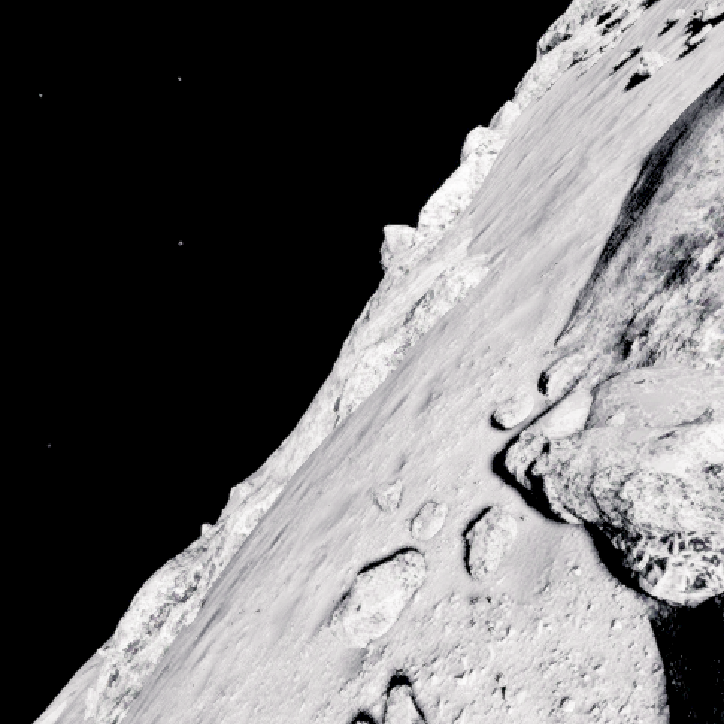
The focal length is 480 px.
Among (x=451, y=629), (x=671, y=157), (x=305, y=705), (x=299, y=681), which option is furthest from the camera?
(x=671, y=157)

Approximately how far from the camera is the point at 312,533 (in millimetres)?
8113

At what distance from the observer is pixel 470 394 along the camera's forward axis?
23.6 feet

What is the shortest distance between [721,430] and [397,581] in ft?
10.2

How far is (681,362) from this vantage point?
13.7 feet

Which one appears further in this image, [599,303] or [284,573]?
[284,573]

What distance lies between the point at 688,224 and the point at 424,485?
420 centimetres

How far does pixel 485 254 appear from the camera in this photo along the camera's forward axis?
12.3m

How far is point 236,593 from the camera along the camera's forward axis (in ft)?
31.0

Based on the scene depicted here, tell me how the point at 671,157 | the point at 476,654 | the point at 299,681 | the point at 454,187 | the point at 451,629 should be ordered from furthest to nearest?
1. the point at 454,187
2. the point at 671,157
3. the point at 299,681
4. the point at 451,629
5. the point at 476,654

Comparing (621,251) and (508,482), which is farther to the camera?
(621,251)

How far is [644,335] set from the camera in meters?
4.83

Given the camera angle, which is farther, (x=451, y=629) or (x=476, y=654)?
(x=451, y=629)

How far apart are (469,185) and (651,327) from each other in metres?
19.5

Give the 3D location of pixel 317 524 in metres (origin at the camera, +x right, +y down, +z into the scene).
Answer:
(-0.79, 2.86, 8.23)

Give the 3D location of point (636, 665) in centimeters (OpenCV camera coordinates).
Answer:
(176, 195, 305)

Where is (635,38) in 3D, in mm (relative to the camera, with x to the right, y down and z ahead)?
(10099, -11964, 18549)

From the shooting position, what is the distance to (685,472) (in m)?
3.23

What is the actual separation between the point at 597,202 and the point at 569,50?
4510 centimetres

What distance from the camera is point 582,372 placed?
544cm

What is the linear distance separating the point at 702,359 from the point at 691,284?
0.97m

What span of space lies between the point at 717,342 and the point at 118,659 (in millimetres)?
17132

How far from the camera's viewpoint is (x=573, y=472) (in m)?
3.88
